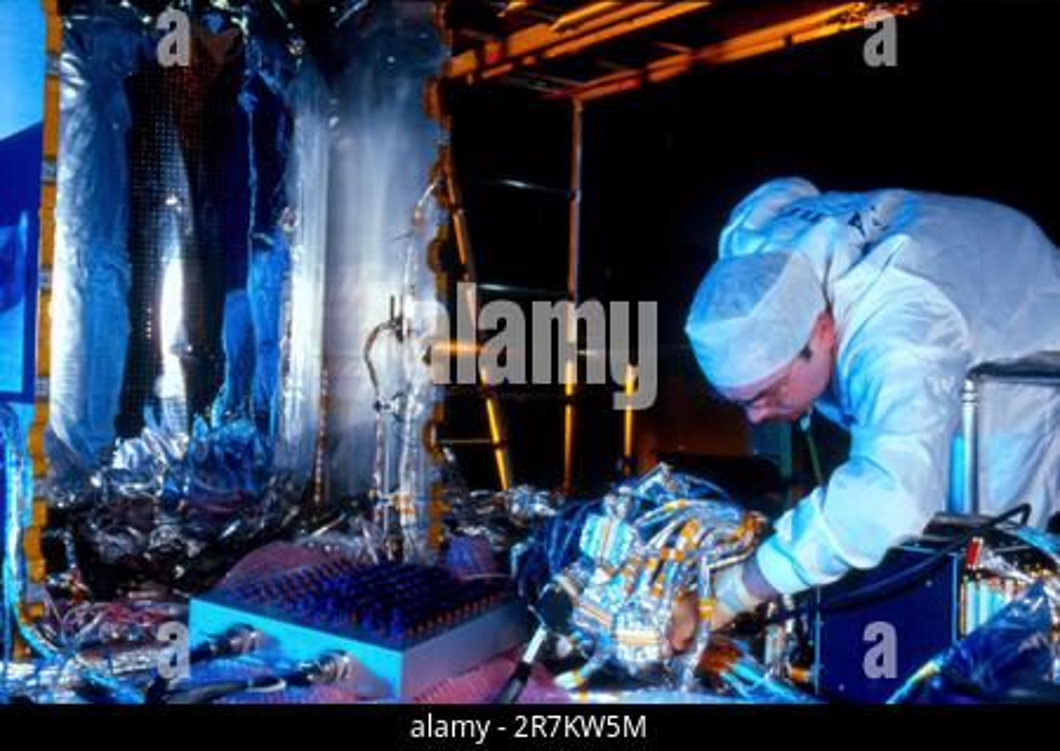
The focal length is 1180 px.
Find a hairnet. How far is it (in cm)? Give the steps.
Pixel: (752, 316)
Endpoints: (703, 370), (806, 260)
Size in the image = √((806 − 703)² + (370 − 260)²) = 151 px
Real size ≈ 25.8 cm
Distance from the camera = focal length × real size ÷ size in the image = 1180 × 25.8 ÷ 151 = 201.6 cm
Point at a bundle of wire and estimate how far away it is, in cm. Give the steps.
Pixel: (641, 570)
Endpoints: (559, 681), (717, 488)
Size in the image = √((717 − 559)² + (681 − 488)²) = 249 px
Real size ≈ 37.2 cm
Distance from the camera = focal length × real size ÷ size in the image = 1180 × 37.2 ÷ 249 = 176.3 cm
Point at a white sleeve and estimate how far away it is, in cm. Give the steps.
Pixel: (879, 453)
Endpoints: (802, 589), (948, 311)
Size in the image = √((948 − 802)² + (589 − 311)²) = 314 px
Real size ≈ 47.2 cm
Distance from the camera = focal length × real size ÷ size in the image = 1180 × 47.2 ÷ 314 = 177.4 cm
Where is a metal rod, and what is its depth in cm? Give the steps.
Pixel: (573, 297)
Endpoints: (568, 490), (578, 104)
Size in the image = √((578 − 568)² + (490 − 104)²) = 386 px
Real size ≈ 150.5 cm
Distance from the camera = focal length × real size ÷ size in the image = 1180 × 150.5 ÷ 386 = 460.1 cm
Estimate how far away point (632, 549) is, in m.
1.752
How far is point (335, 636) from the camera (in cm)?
159.2
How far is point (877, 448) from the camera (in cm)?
178.5
